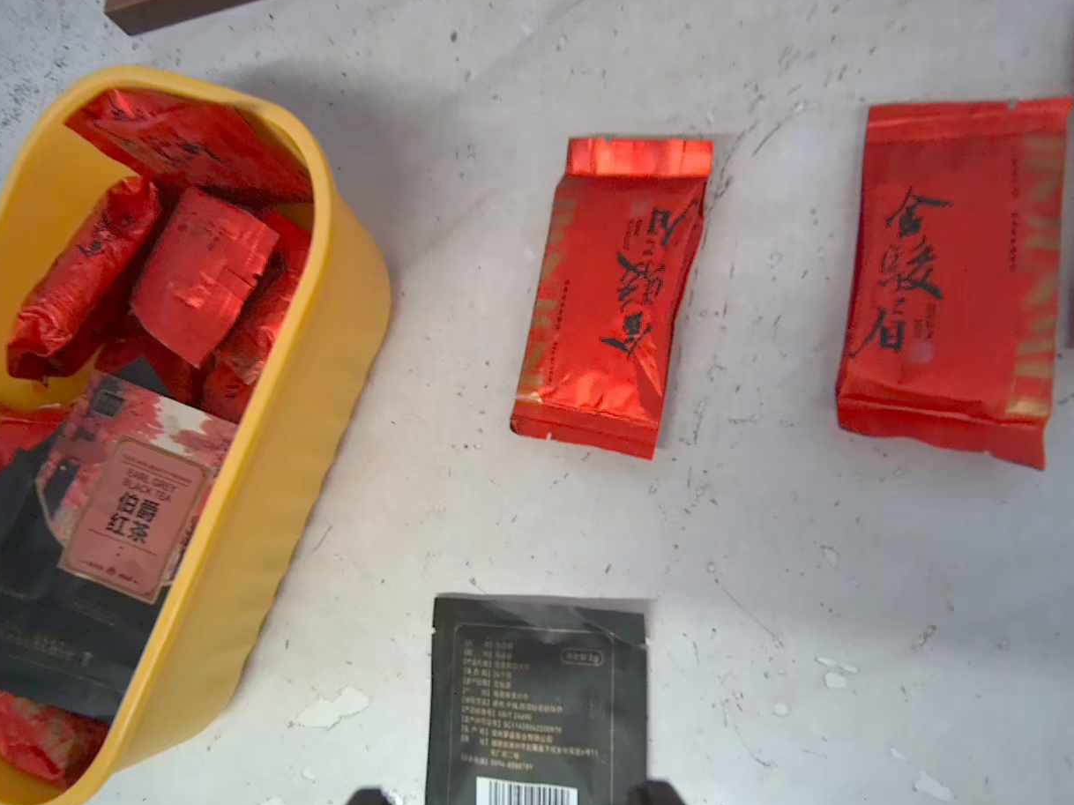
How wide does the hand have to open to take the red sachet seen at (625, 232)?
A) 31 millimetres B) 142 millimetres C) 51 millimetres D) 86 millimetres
C
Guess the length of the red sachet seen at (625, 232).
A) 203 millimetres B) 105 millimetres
B
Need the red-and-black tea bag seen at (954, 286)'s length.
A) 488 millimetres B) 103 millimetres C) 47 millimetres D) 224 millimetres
B
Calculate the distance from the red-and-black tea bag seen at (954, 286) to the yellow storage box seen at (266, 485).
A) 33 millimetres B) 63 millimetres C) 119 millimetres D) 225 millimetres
D
